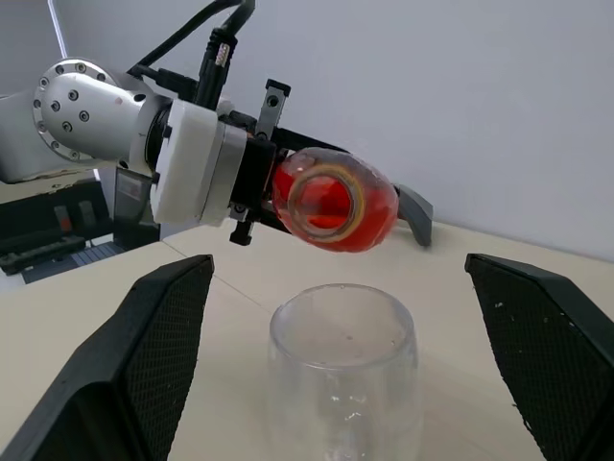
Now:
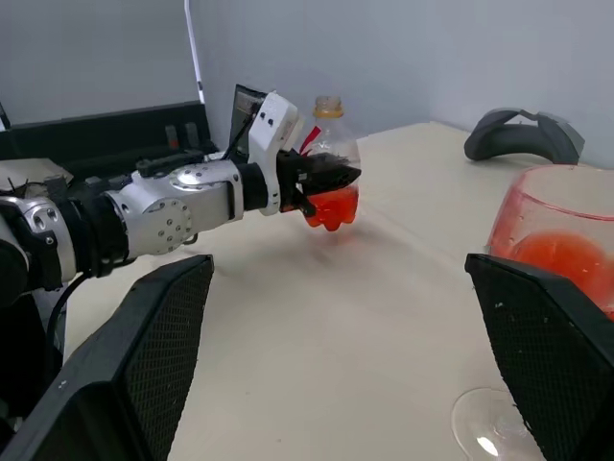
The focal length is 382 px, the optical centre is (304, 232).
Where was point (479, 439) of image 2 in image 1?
out of view
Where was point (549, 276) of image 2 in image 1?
on the gripper
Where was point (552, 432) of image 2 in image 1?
on the gripper
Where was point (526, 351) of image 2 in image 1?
on the gripper
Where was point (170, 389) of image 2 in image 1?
on the gripper
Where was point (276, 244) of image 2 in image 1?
hidden
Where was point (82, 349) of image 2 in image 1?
on the gripper
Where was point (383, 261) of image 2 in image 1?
[242, 360]
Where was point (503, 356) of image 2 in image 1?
on the gripper
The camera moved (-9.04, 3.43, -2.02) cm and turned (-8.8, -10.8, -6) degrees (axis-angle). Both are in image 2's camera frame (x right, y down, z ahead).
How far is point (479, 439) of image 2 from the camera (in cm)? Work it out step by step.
Match in image 1: out of view, so can't triangulate
Estimated depth ~ 25.9 cm
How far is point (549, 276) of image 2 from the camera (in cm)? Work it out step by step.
Match in image 1: it moves with the camera, so can't triangulate
Estimated depth ~ 7.7 cm
